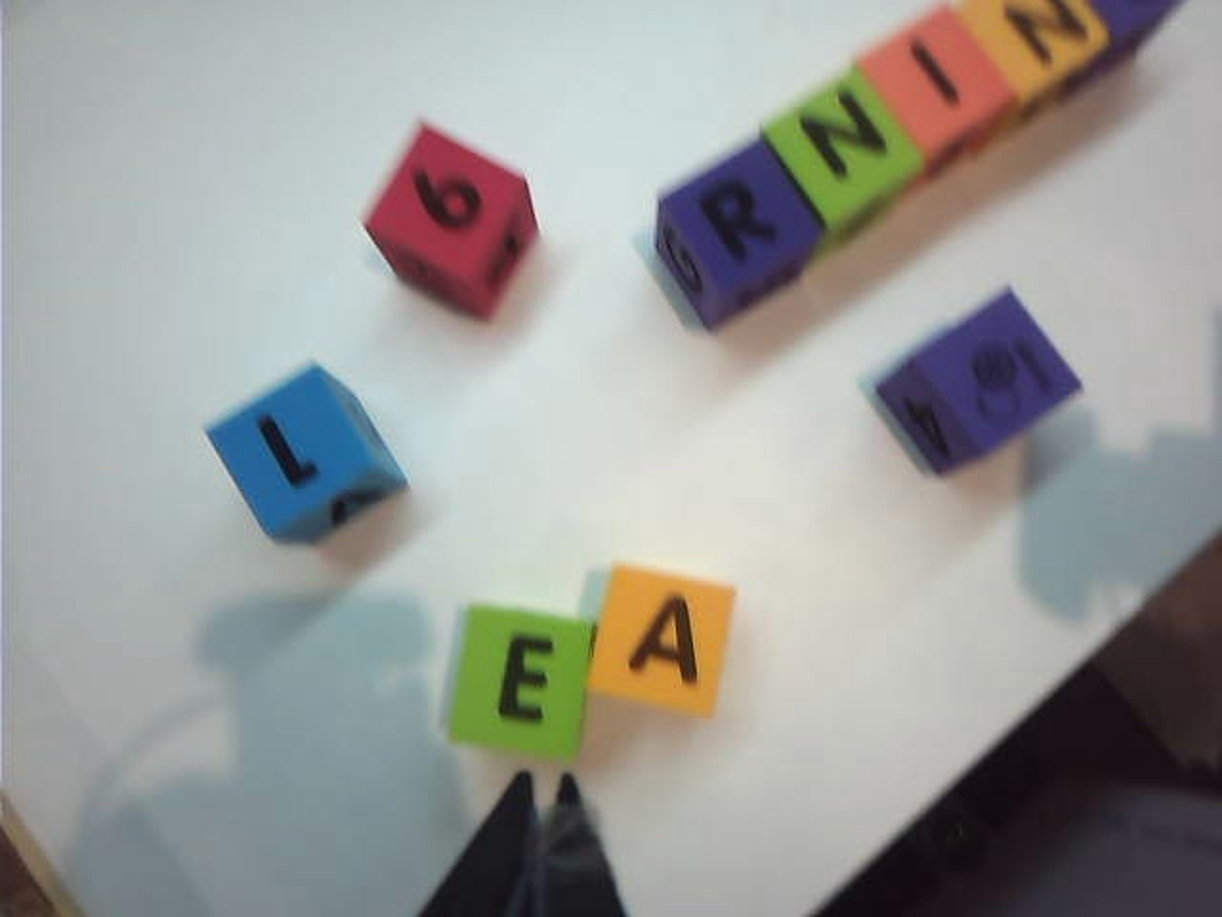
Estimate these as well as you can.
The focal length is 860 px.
**Question:** Which half of the photo could be discarded by mistake without losing the blue block near (986,377), left or right?
1) right 2) left
**Answer:** 2

**Question:** Suppose the yellow block near (1041,39) was accidentally set down in the yellow-orange block near (663,629)'s spot. To return it, should it go left or right in this view?
1) left 2) right
**Answer:** 2

**Question:** To bring the yellow block near (1041,39) into the middle of the view after focusing on the yellow-orange block near (663,629), should I tell the operator to pan left or right?
1) left 2) right
**Answer:** 2

**Question:** With y measured upward from the image's bottom edge, which of the yellow block near (1041,39) or the yellow-orange block near (663,629) comes first when sorting by y ascending?
1) the yellow-orange block 2) the yellow block
**Answer:** 1

**Question:** If the gripper ignored the item closer to the image's bottom edge, which of the yellow block near (1041,39) or the yellow-orange block near (663,629) would it pick?
1) the yellow-orange block 2) the yellow block
**Answer:** 2

**Question:** Would the blue block near (986,377) appear on the left or right if this photo were shown unmirrored?
1) left 2) right
**Answer:** 2

